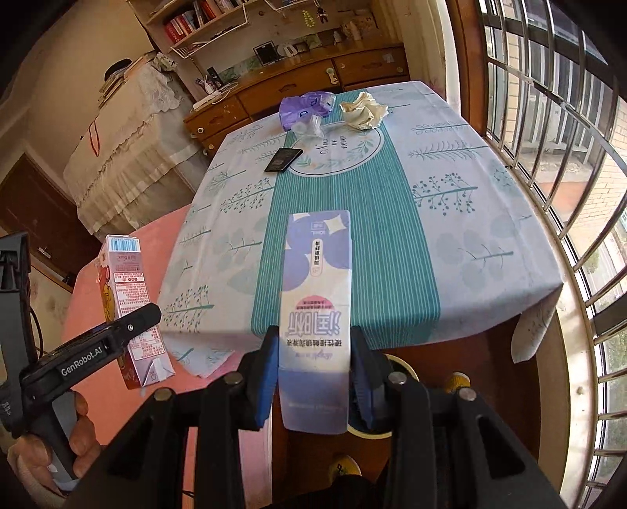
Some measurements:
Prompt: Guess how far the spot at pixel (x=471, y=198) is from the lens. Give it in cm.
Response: Maybe 27.4 centimeters.

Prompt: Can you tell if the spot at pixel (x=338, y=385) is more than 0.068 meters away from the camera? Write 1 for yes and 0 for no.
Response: 1

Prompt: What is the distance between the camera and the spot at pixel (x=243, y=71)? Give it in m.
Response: The spot at pixel (x=243, y=71) sits about 1.130 meters away.

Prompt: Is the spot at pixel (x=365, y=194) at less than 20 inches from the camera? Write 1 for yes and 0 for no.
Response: 1

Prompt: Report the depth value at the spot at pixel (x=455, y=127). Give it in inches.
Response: Looks like 13.8 inches.

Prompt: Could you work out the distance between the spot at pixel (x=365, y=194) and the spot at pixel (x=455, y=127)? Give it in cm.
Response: Somewhere around 26.6 centimeters.

